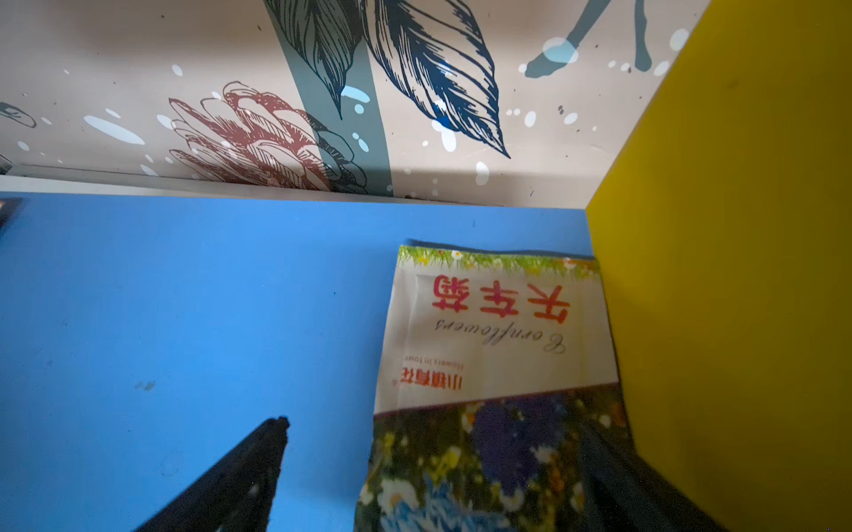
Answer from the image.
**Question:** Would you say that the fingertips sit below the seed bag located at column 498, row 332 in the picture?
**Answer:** Yes

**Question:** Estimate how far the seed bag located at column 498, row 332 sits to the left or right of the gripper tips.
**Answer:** 1.3 inches to the right

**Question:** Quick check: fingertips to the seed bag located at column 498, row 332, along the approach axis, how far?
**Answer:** About 1.9 inches

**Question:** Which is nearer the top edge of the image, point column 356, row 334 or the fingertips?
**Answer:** Point column 356, row 334

